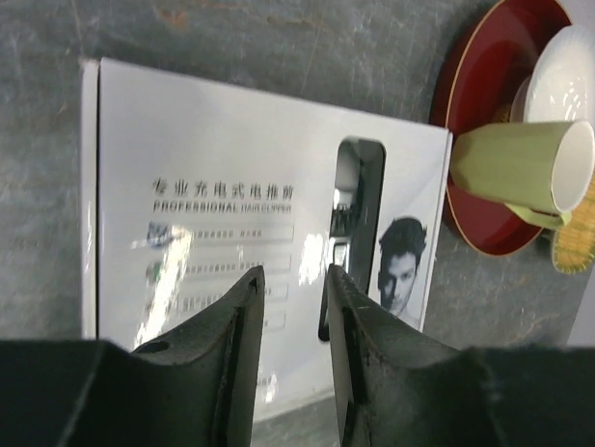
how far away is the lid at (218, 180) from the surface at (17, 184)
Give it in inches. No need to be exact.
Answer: A straight line from the surface at (17, 184) to the lid at (218, 180) would be 4 inches long.
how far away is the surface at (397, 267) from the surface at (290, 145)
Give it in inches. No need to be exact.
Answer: A straight line from the surface at (290, 145) to the surface at (397, 267) would be 6 inches long.
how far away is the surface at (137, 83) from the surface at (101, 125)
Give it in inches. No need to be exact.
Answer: A straight line from the surface at (101, 125) to the surface at (137, 83) would be 1 inch long.
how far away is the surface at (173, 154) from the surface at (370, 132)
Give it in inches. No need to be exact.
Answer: A straight line from the surface at (370, 132) to the surface at (173, 154) would be 5 inches long.
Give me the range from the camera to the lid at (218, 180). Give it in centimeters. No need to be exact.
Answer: The range from the camera to the lid at (218, 180) is 21 centimeters.
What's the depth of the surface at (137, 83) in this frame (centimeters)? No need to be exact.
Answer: The camera sees the surface at (137, 83) at a depth of 18 centimeters.
